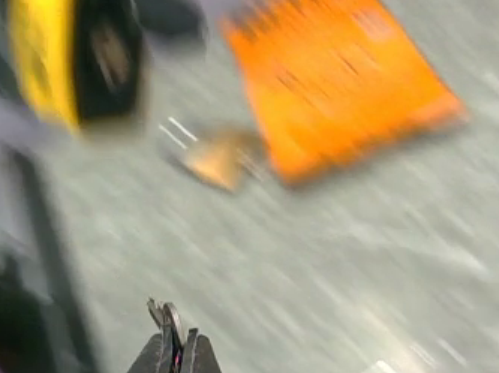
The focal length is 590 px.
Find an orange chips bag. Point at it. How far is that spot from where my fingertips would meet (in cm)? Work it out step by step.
Where the fingertips would meet: at (179, 348), depth ≈ 14.9 cm
Orange chips bag: at (337, 80), depth ≈ 58.4 cm
Ahead = object depth - fingertip depth = 58.4 - 14.9 = 43.5 cm
Right of the fingertips ≈ 14.1 cm
Down from the fingertips ≈ -21.2 cm
Total distance = sqrt(ahead^2 + right^2 + down^2) = sqrt(43.5^2 + 14.1^2 + (-21.2)^2) = 50.4 cm
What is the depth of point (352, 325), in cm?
46.6
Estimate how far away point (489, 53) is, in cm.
55.3
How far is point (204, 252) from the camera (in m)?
0.573
